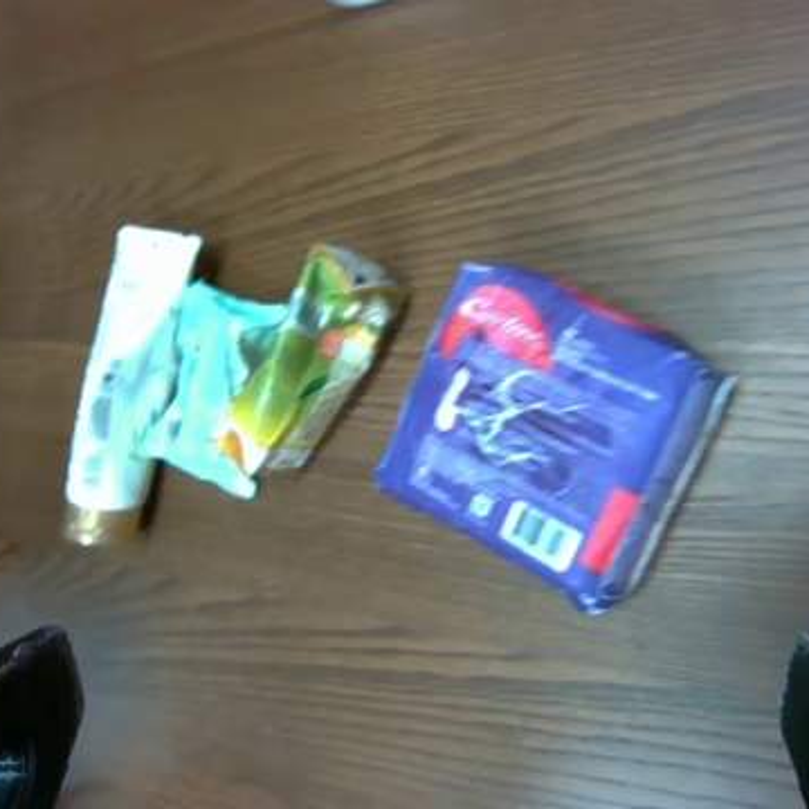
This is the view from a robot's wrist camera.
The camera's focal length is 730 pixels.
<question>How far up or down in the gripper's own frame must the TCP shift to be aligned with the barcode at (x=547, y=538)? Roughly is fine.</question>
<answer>Down: 5 inches.</answer>
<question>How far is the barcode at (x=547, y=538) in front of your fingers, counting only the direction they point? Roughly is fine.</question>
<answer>Around 8 inches.</answer>
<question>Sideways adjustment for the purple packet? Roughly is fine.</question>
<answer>Right: 2 inches.</answer>
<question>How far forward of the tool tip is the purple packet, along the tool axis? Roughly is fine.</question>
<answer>Around 9 inches.</answer>
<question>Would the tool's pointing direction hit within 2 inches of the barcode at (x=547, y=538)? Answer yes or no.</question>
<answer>No.</answer>
